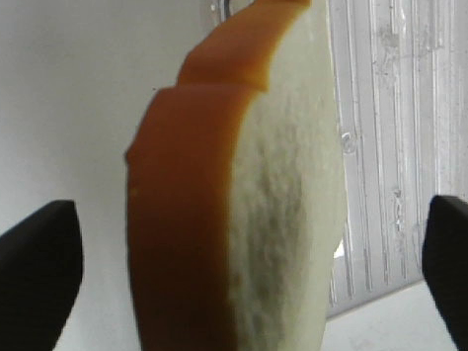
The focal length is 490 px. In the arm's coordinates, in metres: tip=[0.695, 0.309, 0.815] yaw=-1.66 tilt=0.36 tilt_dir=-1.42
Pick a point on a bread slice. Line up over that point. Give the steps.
Bread slice: at (237, 190)
Spot straight below the gripper: (251, 232)
Offset right in the image: about -0.013 m
Offset up in the image: about 0.027 m
Image right, in the arm's axes = (cos(yaw), sin(yaw)) = (cos(-1.66), sin(-1.66)) = (-0.089, -0.996)
Image up, in the arm's axes = (-sin(yaw), cos(yaw)) = (0.996, -0.089)
Move = offset right * image right + offset up * image up = -0.013 * (-0.089, -0.996) + 0.027 * (0.996, -0.089) = (0.028, 0.011) m
Goal = tip + move = (0.695, 0.309) + (0.028, 0.011) = (0.723, 0.320) m
Distance to move = sqrt(0.028^2 + 0.011^2) = 0.030 m
Already lined up (within 0.02 m)? 0.030 >= 0.02, so no
